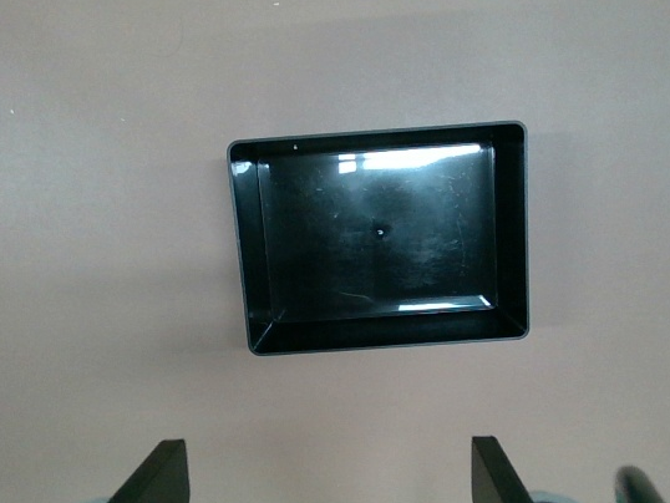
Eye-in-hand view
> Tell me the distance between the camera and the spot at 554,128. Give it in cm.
60.1
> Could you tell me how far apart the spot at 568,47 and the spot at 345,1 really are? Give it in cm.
28.2
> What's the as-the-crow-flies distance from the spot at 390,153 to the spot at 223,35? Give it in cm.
25.4
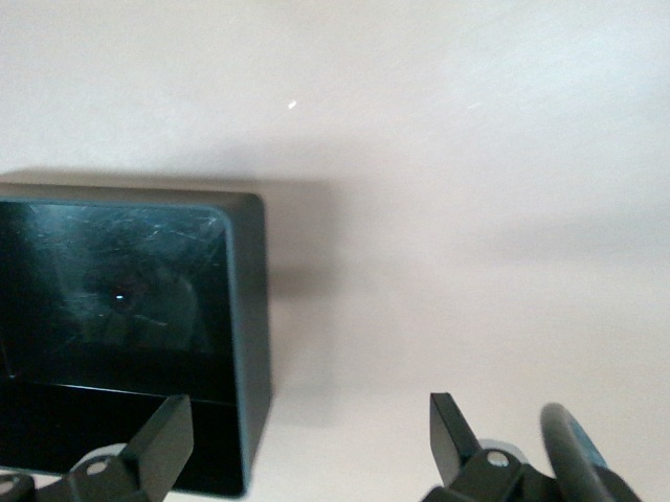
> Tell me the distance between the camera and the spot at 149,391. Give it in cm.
39.9
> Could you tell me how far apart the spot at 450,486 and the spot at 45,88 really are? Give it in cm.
42.7
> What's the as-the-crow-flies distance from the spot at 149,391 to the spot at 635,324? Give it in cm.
45.5
